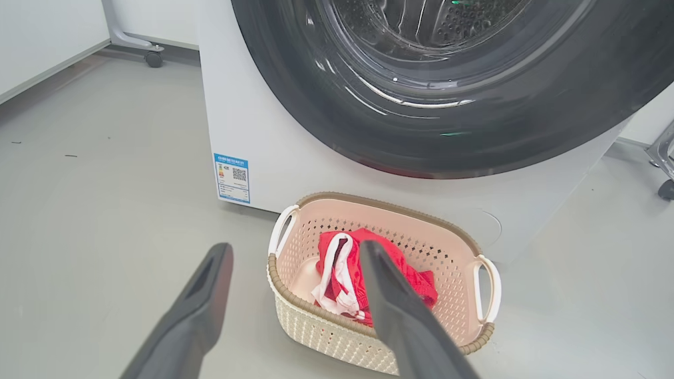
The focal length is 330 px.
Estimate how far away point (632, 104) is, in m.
0.327
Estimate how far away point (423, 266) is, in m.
0.514
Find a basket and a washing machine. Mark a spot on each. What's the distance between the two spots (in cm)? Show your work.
Basket: pixel (440, 249), depth ≈ 48.8 cm
Washing machine: pixel (428, 86), depth ≈ 42.3 cm
Gap in the image plane ≈ 22.9 cm
Depth gap = 48.8 - 42.3 = 6.5 cm
Distance = √(gap in the image plane² + depth gap²) = √(22.9² + 6.5²) = 23.8 cm
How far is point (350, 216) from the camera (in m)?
0.512
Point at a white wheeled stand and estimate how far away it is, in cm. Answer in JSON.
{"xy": [120, 38], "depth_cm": 102.0}
